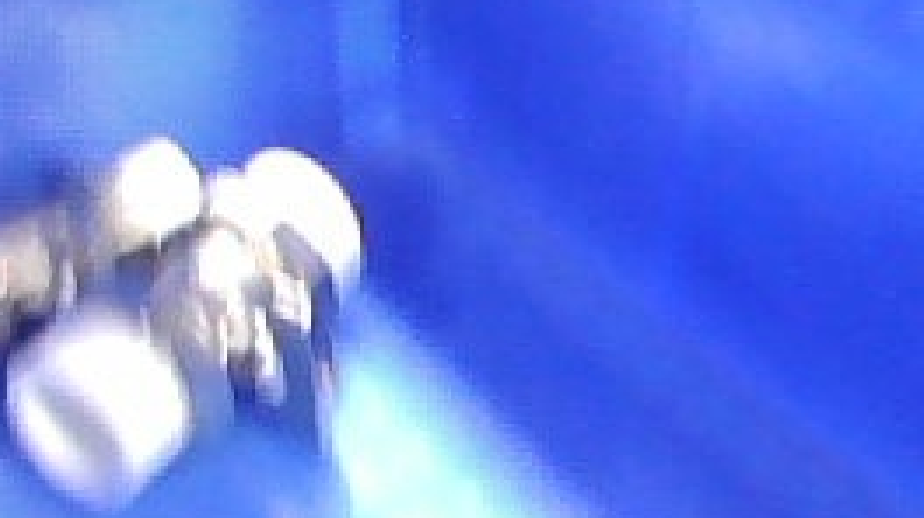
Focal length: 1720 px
To fit around the white plastic valve at (99, 393), the fingers should spread 42 mm.
